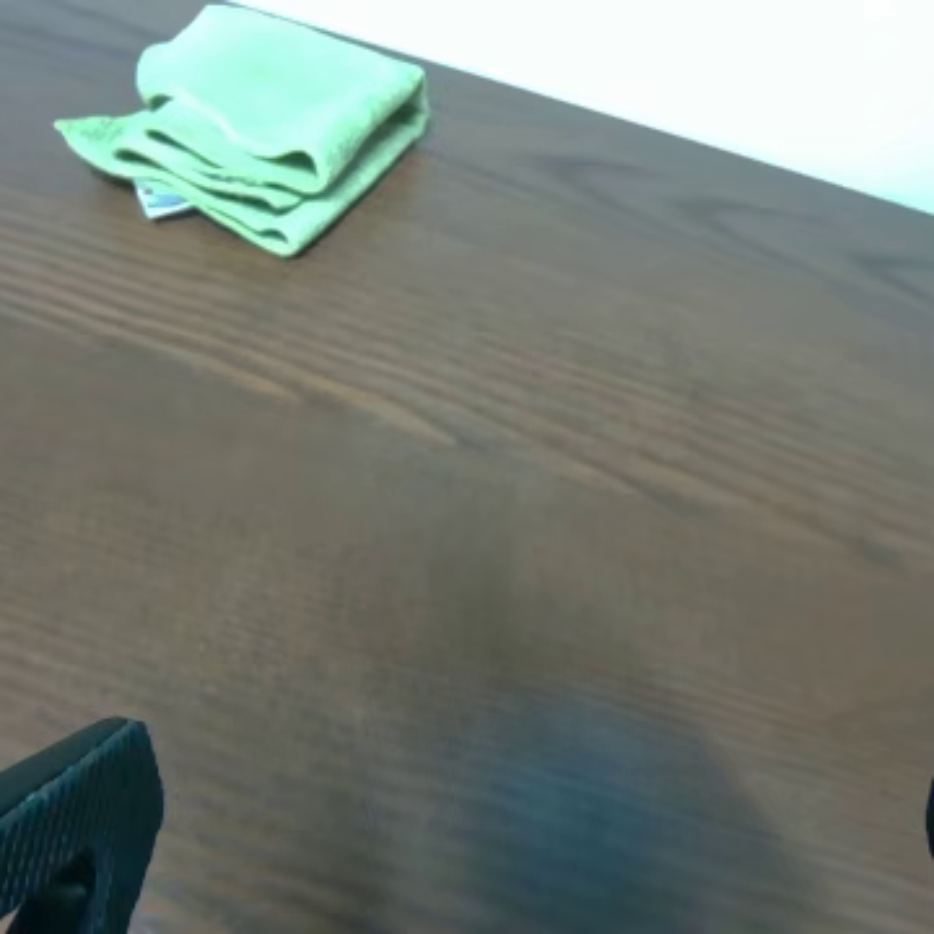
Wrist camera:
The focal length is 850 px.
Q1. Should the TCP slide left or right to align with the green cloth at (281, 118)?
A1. left

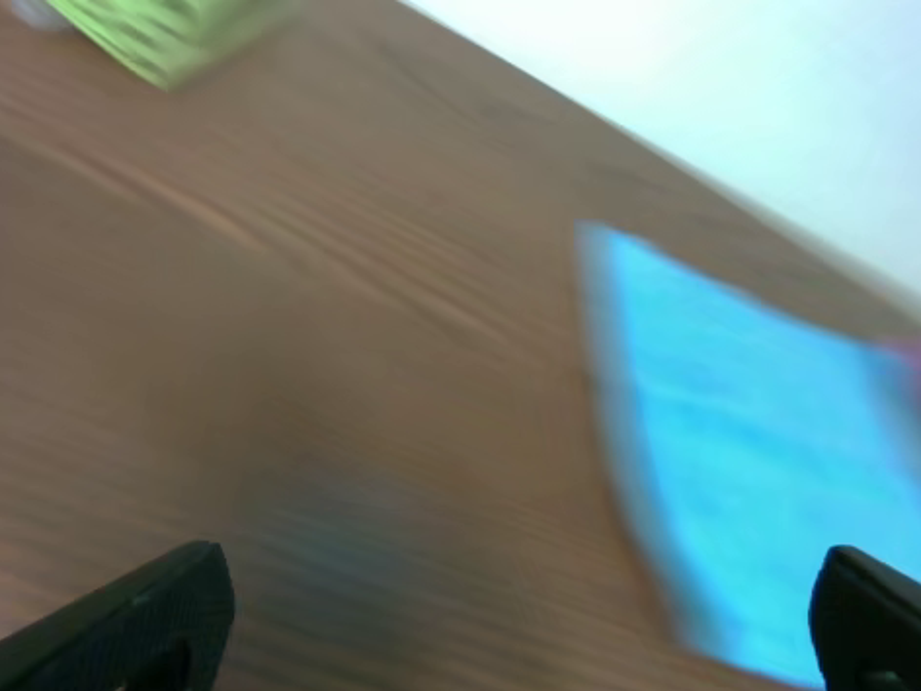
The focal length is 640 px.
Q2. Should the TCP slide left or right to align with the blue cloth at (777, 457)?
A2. right

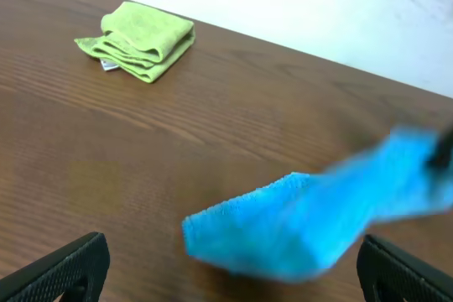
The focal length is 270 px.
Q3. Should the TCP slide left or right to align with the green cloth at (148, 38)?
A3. left

